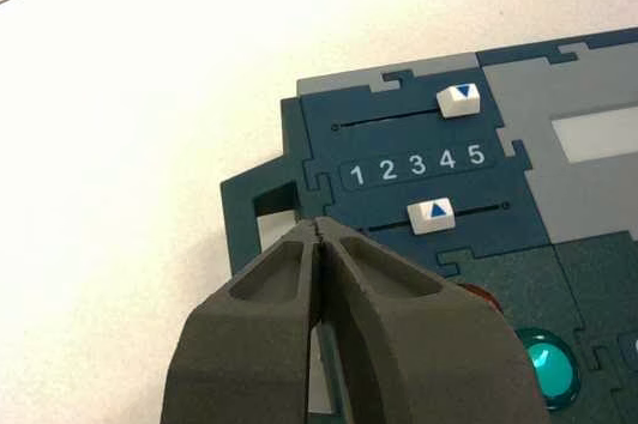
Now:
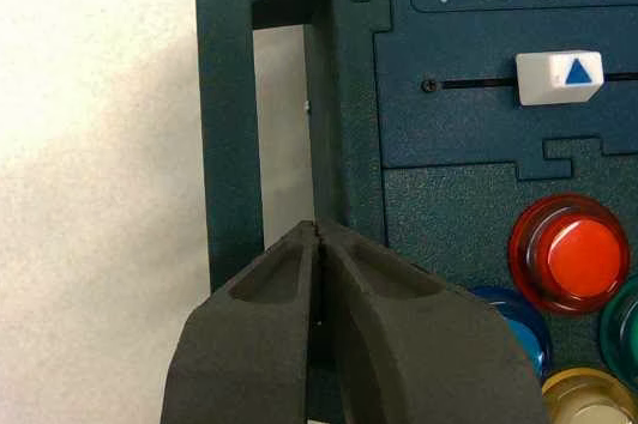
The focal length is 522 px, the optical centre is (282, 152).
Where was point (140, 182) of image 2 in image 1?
[178, 301]
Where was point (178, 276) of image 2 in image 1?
hidden
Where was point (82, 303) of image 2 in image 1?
[132, 395]
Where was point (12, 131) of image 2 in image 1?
[94, 269]
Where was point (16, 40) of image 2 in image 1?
[101, 210]
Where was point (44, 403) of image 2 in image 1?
out of view
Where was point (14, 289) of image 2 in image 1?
[85, 385]
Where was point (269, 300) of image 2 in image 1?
on the gripper
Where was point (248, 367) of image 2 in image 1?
on the gripper
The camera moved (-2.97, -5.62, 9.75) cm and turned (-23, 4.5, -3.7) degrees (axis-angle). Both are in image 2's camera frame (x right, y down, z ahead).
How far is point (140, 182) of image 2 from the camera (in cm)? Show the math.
Same point in image 1: (178, 301)
Lens distortion: small
With the camera's turn undone = (178, 301) rotated by (23, -4.5, 3.7) degrees = (135, 80)
Disparity in y = 80 - 182 = -102 px
Pixels from centre = 80 - 152 = -72 px
Depth = (focal length * move down - pixels from centre * move ahead) / disparity = (522 * (-5.62) - (-72) * 9.75) / (-102) = (-2933.64 - (-702)) / (-102) = -2231.64 / (-102) = 21.9 cm
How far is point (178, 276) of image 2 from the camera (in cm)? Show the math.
Same point in image 1: hidden, so can't triangulate
Depth: about 22.2 cm
